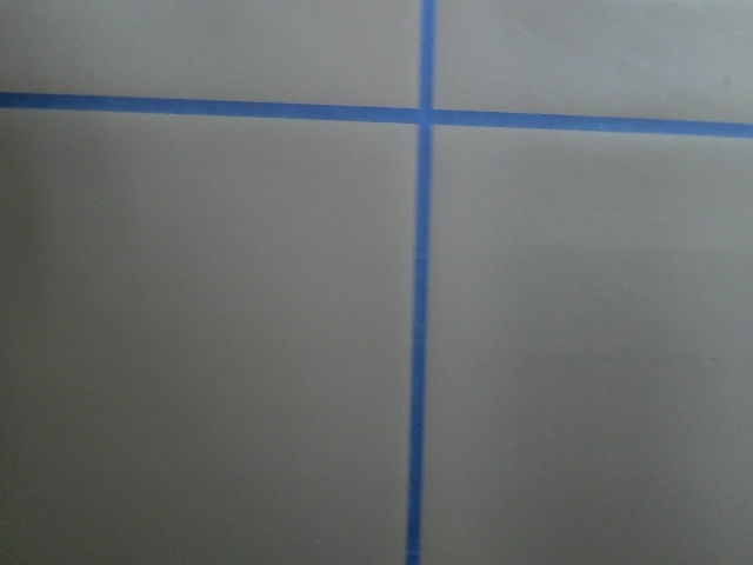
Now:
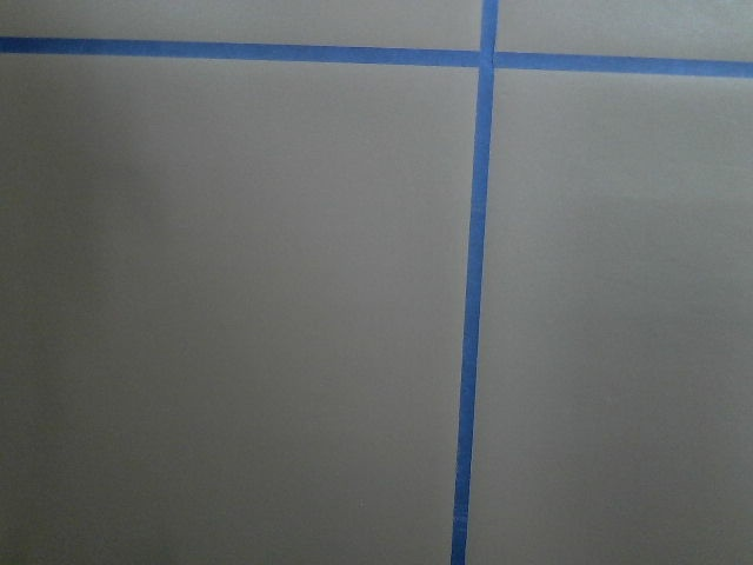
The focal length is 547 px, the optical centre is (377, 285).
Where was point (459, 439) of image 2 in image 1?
[408, 476]
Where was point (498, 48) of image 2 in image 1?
[435, 106]
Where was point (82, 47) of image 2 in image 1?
[32, 103]
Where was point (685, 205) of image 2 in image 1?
[611, 250]
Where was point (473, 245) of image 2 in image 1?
[417, 290]
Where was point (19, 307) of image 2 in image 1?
out of view
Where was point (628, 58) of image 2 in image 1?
[556, 115]
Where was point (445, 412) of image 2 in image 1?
[394, 450]
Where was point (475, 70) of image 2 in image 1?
[415, 126]
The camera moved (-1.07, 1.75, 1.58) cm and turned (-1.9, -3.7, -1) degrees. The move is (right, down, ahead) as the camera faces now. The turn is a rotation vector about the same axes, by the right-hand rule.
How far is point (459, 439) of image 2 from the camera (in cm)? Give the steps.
In image 1: (408, 476)
Lens distortion: small
Without the rotation = (408, 476) rotated by (1.9, 3.7, 1) degrees = (440, 458)
Parallax in x = 440 - 459 = -19 px
Pixels from centre = 440 - 377 = 63 px
Depth = (focal length * move right - pixels from centre * move ahead) / parallax = (547 * (-1.07) - 63 * 1.58) / (-19) = (-585.29 - 99.54) / (-19) = -684.83 / (-19) = 36.0 cm
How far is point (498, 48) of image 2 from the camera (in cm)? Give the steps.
In image 1: (435, 106)
Lens distortion: small
Without the rotation = (435, 106) rotated by (1.9, 3.7, 1) degrees = (475, 85)
Parallax in y = 85 - 48 = 37 px
Pixels from centre = 85 - 285 = -200 px
Depth = (focal length * move down - pixels from centre * move ahead) / parallax = (547 * 1.75 - (-200) * 1.58) / 37 = (957.25 - (-316)) / 37 = 1273.25 / 37 = 34.4 cm
